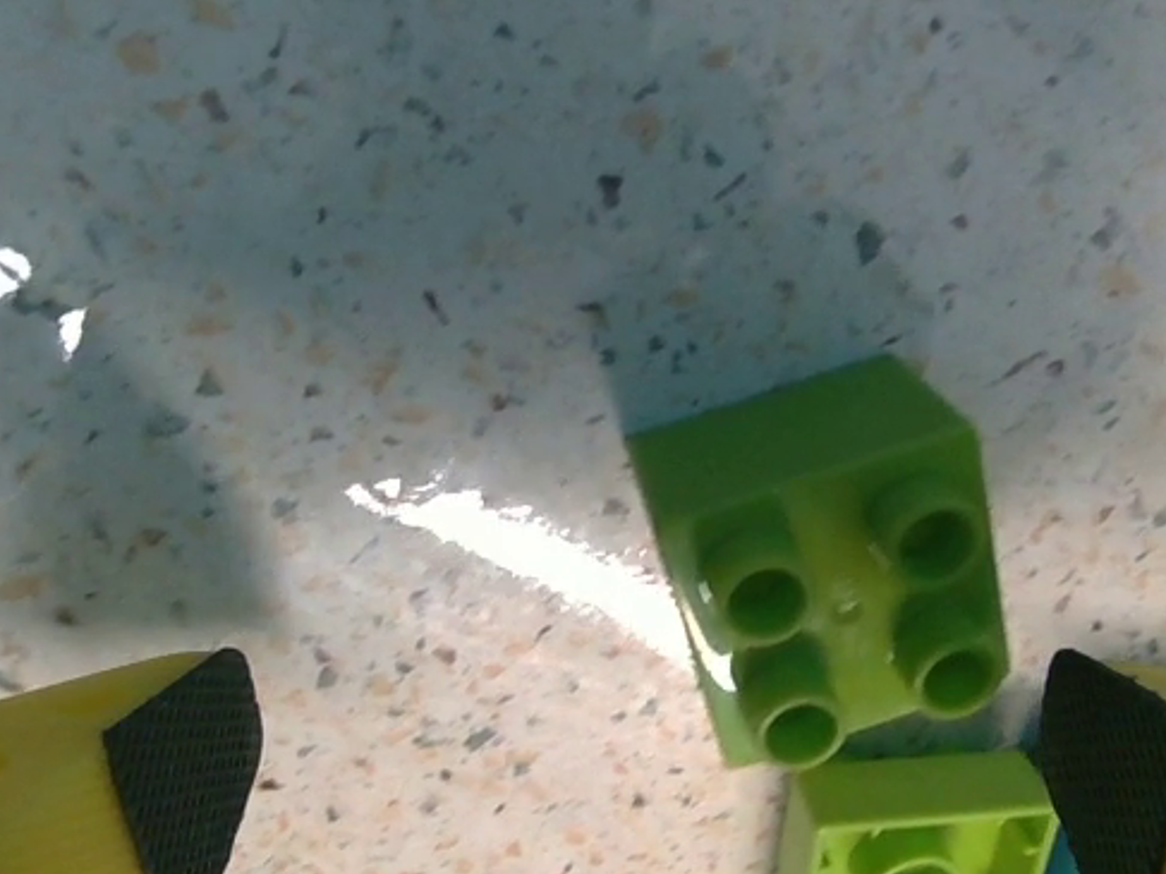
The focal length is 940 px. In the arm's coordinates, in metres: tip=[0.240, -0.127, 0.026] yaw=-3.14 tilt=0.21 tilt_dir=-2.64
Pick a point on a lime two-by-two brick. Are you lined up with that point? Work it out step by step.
Lime two-by-two brick: pixel (829, 532)
Going straight down, the gripper lands at: (622, 602)
Gap right in the picture ≈ 0.018 m
Gap up in the picture ≈ 0.019 m
Picture right, in the arm's axes = (cos(yaw), sin(yaw)) = (cos(-3.14), sin(-3.14)) = (-1.000, -0.002)
Picture up, in the arm's axes = (-sin(yaw), cos(yaw)) = (0.002, -1.000)
Move = gap right × picture right + gap up × picture up = 0.018 × (-1.000, -0.002) + 0.019 × (0.002, -1.000) = (-0.018, -0.019) m
Target = tip + move = (0.240, -0.127) + (-0.018, -0.019) = (0.222, -0.146) m
Distance to move = √((-0.018)² + (-0.019)²) = 0.026 m
Lined up (within 0.02 m)? 0.026 ≥ 0.02, so no
